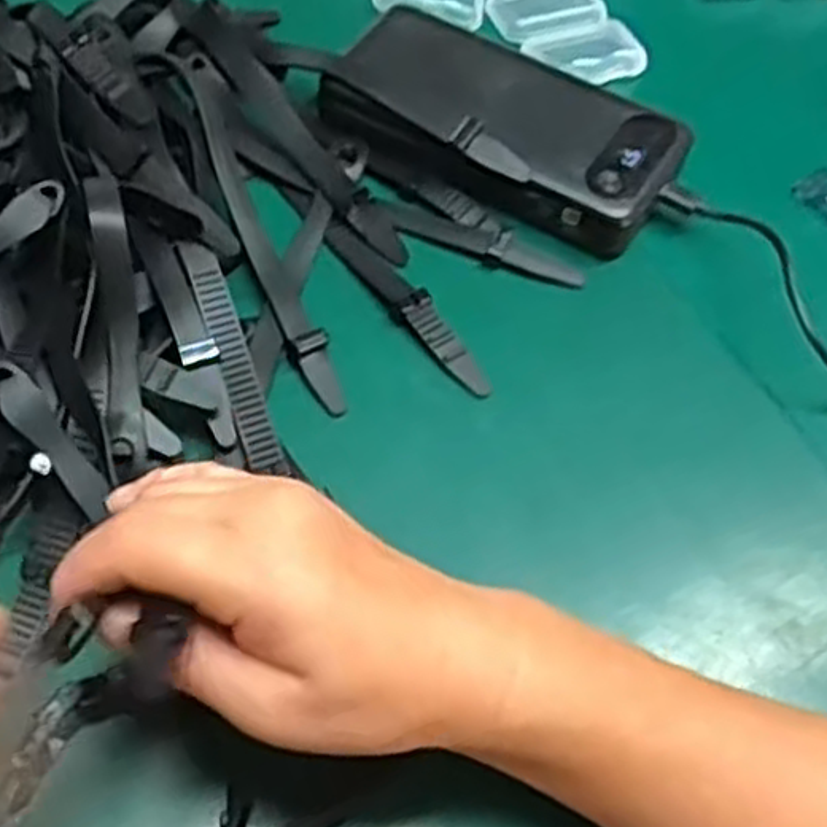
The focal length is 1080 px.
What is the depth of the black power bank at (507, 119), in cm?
48.5
